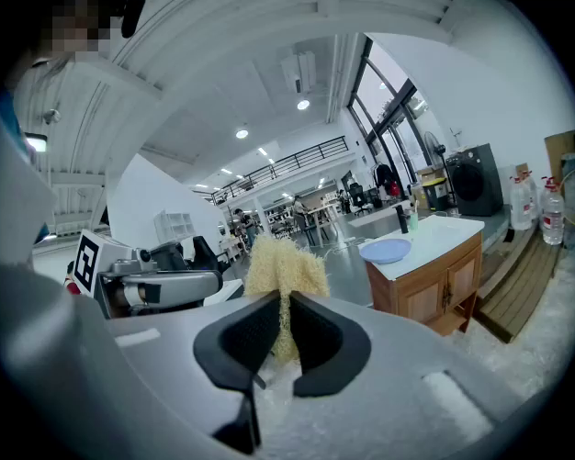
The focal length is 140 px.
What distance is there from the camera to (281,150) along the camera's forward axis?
5892 mm

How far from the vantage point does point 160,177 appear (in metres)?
2.69

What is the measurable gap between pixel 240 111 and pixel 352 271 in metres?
5.87

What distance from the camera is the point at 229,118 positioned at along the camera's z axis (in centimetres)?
402.3

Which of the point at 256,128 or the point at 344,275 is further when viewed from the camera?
the point at 256,128

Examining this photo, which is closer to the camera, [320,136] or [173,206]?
[173,206]

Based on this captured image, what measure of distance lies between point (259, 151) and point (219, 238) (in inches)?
164.94

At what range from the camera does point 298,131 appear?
5.62 metres

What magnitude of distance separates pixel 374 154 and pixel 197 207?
21.543 feet

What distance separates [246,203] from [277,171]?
2.15 meters

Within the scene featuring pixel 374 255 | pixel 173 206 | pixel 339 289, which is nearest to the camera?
pixel 374 255

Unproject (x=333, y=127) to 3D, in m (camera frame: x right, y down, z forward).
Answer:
(2.197, -4.783, 5.377)

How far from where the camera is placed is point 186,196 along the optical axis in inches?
139.70

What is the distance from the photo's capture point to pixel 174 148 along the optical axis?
13.365ft

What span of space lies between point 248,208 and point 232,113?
13.718 ft

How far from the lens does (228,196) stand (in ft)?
22.46

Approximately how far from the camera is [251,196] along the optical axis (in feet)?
20.48

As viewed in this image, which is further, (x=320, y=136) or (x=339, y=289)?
(x=320, y=136)

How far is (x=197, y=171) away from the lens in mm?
5547

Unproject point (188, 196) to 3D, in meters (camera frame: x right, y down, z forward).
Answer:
(-3.028, -0.994, 3.640)

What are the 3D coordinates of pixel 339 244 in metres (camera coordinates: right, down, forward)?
(0.946, 0.272, 2.445)

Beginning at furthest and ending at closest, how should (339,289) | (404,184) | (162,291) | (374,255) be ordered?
1. (404,184)
2. (339,289)
3. (374,255)
4. (162,291)

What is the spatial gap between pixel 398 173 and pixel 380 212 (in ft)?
5.34
